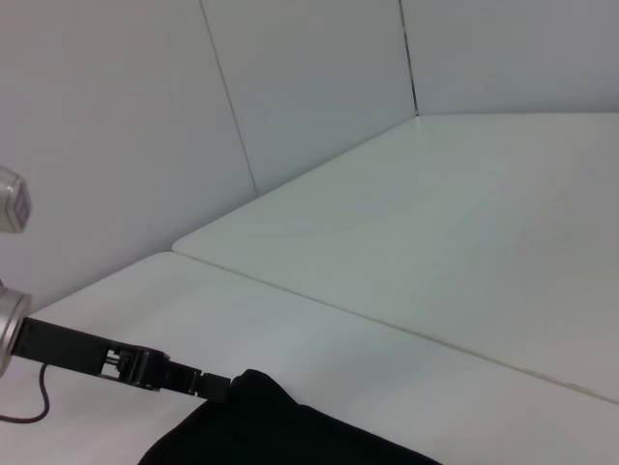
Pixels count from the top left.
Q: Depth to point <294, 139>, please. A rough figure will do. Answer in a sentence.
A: I'd estimate 38 inches.
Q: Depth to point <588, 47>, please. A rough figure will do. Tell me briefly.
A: Roughly 34 inches.
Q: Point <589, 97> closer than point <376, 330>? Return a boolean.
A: false
